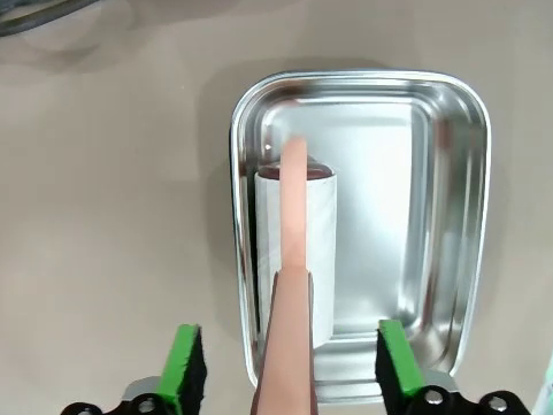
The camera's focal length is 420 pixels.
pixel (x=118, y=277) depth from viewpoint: 271 millimetres
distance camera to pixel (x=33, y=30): 230 millimetres
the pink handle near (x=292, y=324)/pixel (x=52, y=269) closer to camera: The pink handle near (x=292, y=324)
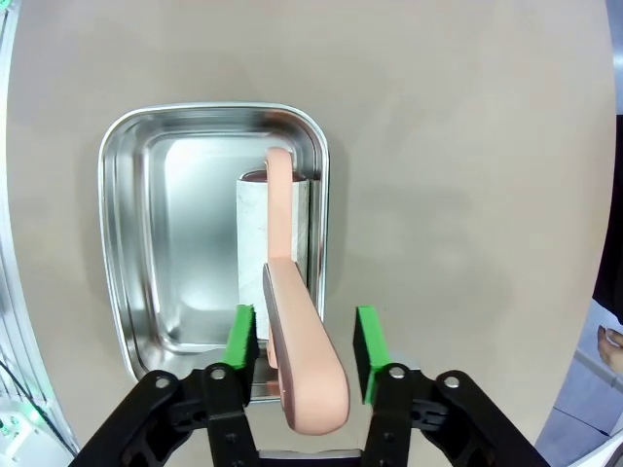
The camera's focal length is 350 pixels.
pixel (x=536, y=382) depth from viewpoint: 342 millimetres
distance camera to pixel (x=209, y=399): 88 millimetres
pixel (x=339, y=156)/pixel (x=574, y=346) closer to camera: Pixel (x=339, y=156)
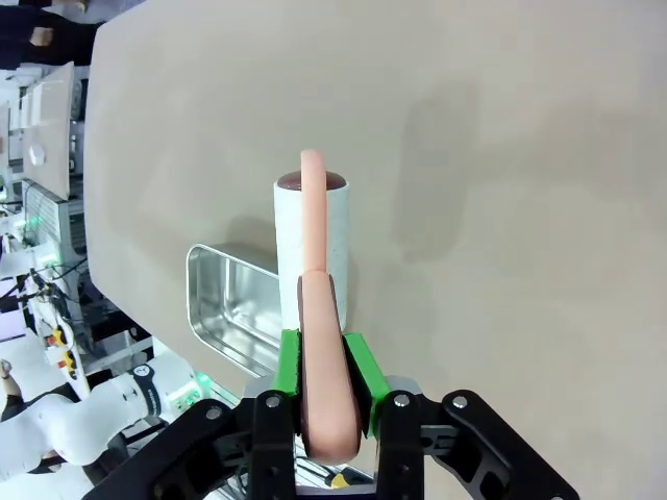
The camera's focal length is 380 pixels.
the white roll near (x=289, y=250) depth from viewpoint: 195 millimetres
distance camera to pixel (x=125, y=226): 608 millimetres
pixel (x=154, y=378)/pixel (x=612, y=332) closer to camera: Pixel (x=612, y=332)
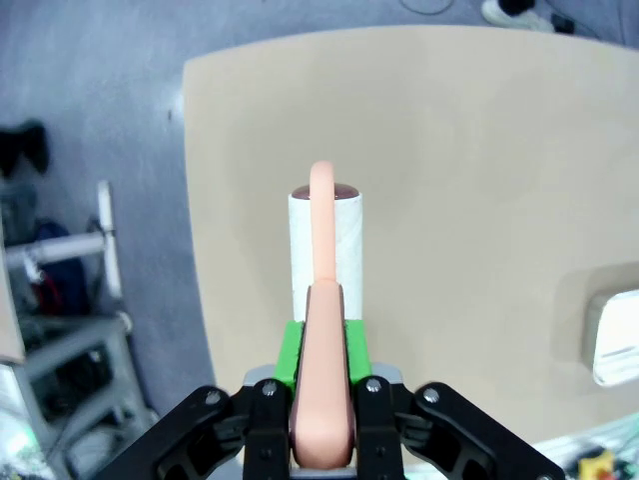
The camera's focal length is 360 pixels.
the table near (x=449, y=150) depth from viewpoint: 403 millimetres
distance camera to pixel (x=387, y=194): 418 millimetres
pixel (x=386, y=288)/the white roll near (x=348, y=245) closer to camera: The white roll near (x=348, y=245)
